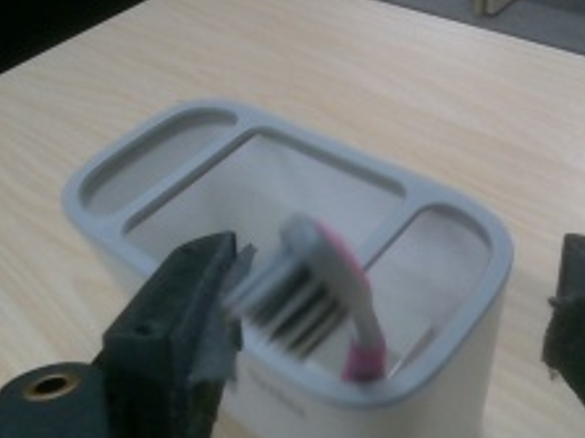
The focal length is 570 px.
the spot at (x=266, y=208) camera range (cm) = 24.1
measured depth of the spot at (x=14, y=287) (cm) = 34.1
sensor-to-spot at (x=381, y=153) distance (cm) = 36.9
